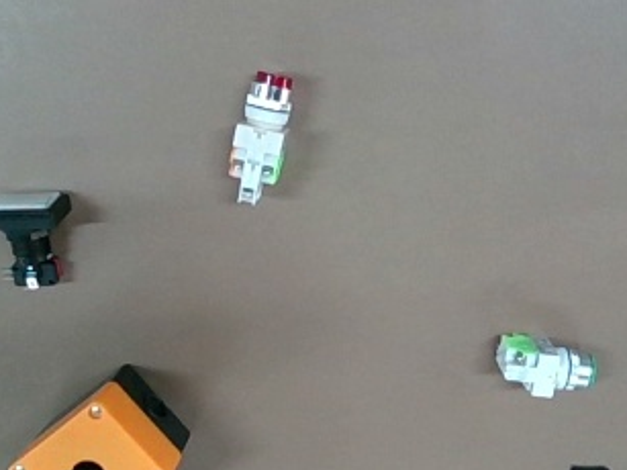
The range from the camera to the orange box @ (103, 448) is 51.9 centimetres.
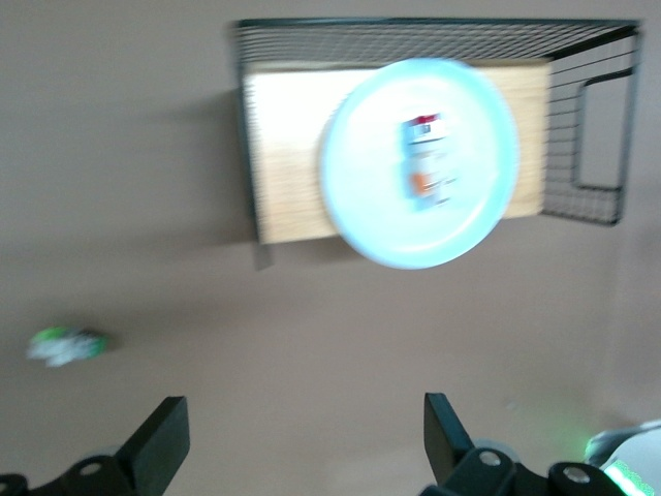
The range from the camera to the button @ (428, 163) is 35.4 centimetres.
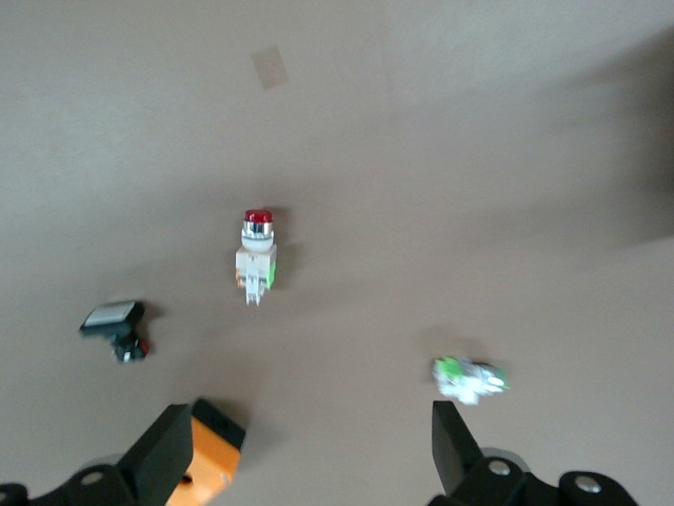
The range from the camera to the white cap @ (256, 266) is 36.1 centimetres.
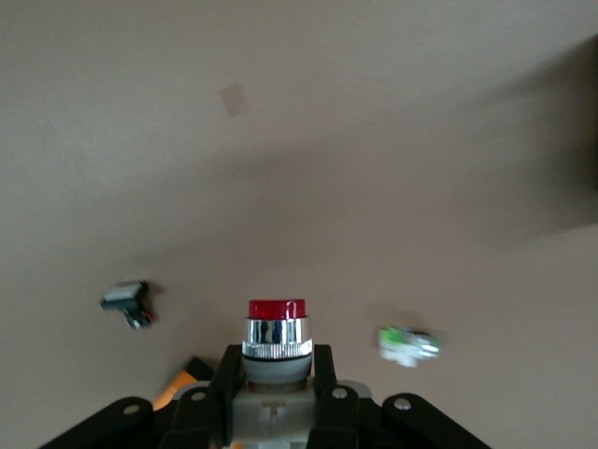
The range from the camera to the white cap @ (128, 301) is 44.2 centimetres.
